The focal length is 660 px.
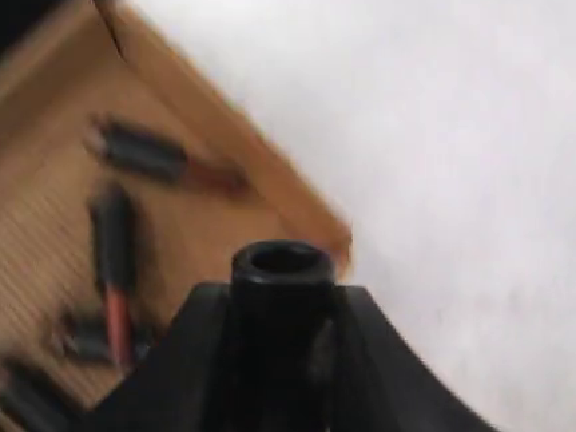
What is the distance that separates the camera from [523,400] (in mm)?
312

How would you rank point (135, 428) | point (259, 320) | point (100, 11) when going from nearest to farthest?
point (135, 428) < point (259, 320) < point (100, 11)

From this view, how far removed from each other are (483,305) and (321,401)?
8.67 inches

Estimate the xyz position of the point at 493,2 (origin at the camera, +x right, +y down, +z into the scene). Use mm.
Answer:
(103, -107, 326)

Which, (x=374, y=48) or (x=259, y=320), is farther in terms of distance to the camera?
(x=374, y=48)

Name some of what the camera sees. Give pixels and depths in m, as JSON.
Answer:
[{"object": "black sleeve", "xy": [281, 349], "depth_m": 0.105}]

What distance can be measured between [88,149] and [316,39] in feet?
0.395

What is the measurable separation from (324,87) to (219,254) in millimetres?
94

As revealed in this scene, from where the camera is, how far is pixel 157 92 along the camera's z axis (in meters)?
0.307

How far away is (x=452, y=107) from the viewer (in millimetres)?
321

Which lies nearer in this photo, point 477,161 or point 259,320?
point 259,320

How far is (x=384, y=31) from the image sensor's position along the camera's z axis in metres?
0.320

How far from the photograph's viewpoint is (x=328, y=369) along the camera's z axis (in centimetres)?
11.1

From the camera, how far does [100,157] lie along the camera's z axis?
299mm

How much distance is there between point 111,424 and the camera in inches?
2.94

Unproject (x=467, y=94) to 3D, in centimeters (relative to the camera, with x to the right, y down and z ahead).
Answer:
(8.8, -6.0, 32.2)

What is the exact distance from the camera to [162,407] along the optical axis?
0.079 metres

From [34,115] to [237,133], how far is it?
0.313ft
